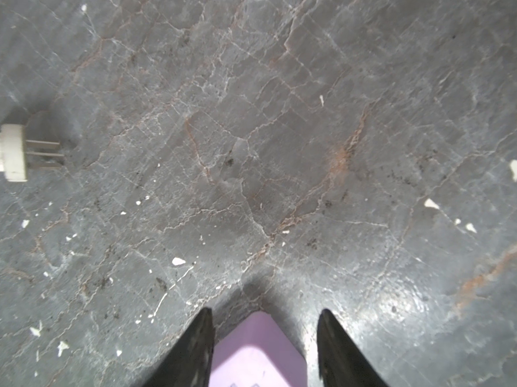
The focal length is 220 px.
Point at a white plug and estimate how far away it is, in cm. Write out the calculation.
Position in the image: (6, 154)
Opposite edges: (12, 124), (12, 181)
Size in pixels = 181 - 124 = 57 px
Real size ≈ 3.2 cm
Distance from the camera = focal length × real size / size in pixels = 220 × 3.2 / 57 = 12.4 cm
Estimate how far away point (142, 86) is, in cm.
15.2
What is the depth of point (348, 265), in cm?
13.7
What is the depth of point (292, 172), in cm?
14.0
